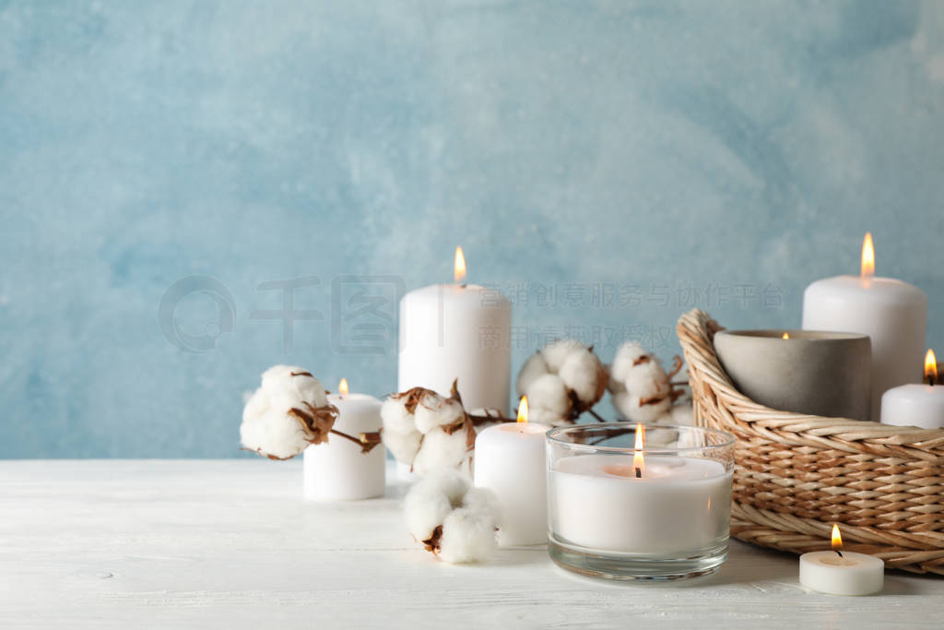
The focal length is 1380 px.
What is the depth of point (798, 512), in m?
0.736
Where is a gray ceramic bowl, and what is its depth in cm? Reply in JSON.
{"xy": [799, 370], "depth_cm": 75.5}
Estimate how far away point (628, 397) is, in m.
0.913
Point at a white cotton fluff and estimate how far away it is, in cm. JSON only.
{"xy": [454, 516], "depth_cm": 73.1}
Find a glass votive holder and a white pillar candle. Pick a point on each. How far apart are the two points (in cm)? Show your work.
Glass votive holder: at (639, 500), depth ≈ 68.4 cm
White pillar candle: at (873, 319), depth ≈ 81.6 cm
Difference in the image plane ≈ 17.8 cm
Depth difference = 81.6 − 68.4 = 13.2 cm
Total distance = √(difference in the image plane² + depth difference²) = √(17.8² + 13.2²) = 22.2 cm
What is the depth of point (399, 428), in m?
0.819
